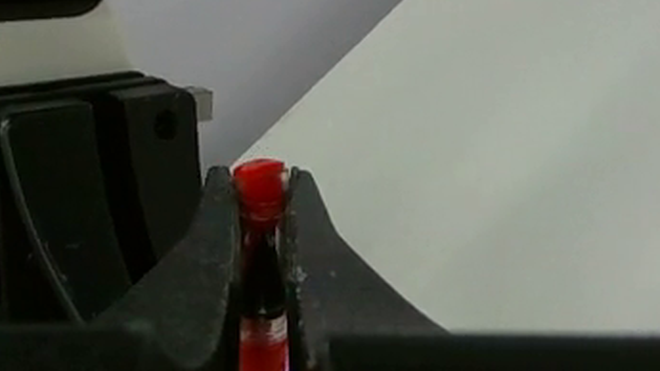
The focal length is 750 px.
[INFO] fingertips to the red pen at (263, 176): 0.02 m
